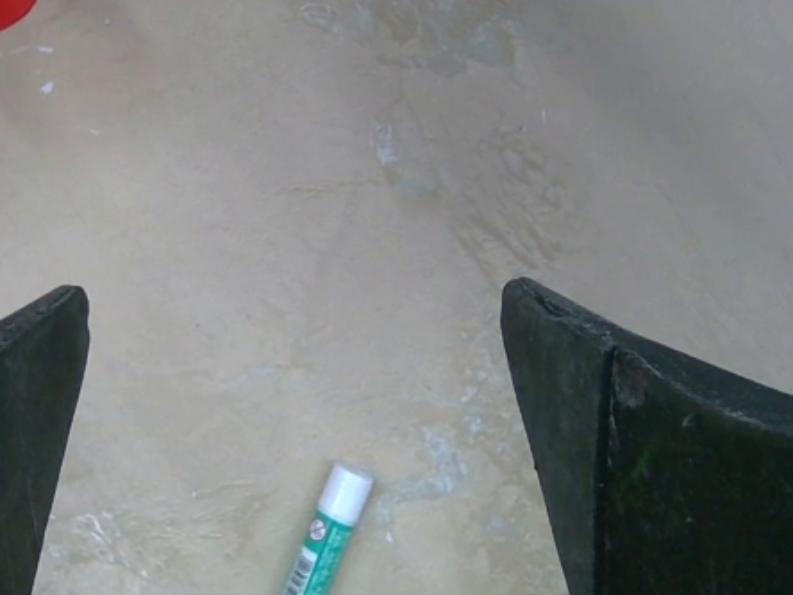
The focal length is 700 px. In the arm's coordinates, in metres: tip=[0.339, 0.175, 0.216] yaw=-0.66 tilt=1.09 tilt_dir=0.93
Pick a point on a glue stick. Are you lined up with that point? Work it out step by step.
Glue stick: pixel (349, 485)
Spot straight below the gripper: (307, 329)
Offset right in the image ≈ 0.019 m
Offset up in the image ≈ -0.071 m
Image right, in the arm's axes = (cos(yaw), sin(yaw)) = (cos(-0.66), sin(-0.66)) = (0.790, -0.613)
Image up, in the arm's axes = (-sin(yaw), cos(yaw)) = (0.613, 0.790)
Move = offset right × image right + offset up × image up = 0.019 × (0.790, -0.613) + (-0.071) × (0.613, 0.790) = (-0.029, -0.068) m
New position = tip + move = (0.339, 0.175) + (-0.029, -0.068) = (0.310, 0.107) m
Length of the move = √((-0.029)² + (-0.068)²) = 0.074 m
Lined up (within 0.02 m)? 0.074 ≥ 0.02, so no
